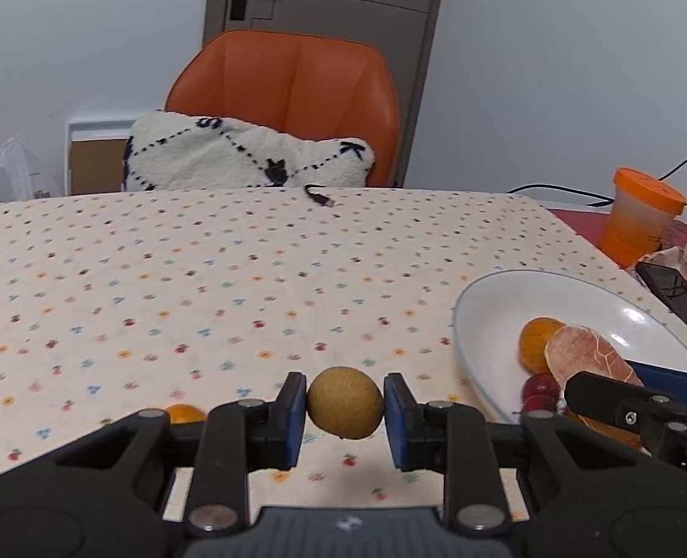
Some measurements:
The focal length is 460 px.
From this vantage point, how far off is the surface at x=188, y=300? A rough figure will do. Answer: 32 centimetres.
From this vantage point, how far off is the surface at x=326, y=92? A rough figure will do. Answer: 89 centimetres.
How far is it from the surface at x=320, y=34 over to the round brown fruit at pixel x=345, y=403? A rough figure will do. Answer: 167 centimetres.
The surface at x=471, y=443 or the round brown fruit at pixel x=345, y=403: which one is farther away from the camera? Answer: The round brown fruit at pixel x=345, y=403.
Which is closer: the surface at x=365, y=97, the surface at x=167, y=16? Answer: The surface at x=365, y=97.
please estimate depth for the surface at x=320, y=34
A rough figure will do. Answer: 152 centimetres.
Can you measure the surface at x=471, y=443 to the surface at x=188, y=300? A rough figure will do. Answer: 27 centimetres.
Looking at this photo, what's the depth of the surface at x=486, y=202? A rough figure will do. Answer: 57 centimetres.
